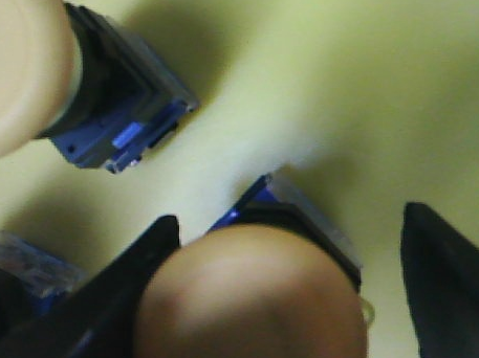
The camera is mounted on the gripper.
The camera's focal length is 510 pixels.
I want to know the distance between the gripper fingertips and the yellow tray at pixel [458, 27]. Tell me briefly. Something like 0.086 m.
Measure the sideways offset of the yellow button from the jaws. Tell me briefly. About 0.008 m to the left.
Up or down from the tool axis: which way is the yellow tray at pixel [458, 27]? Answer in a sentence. It's up in the gripper's frame.
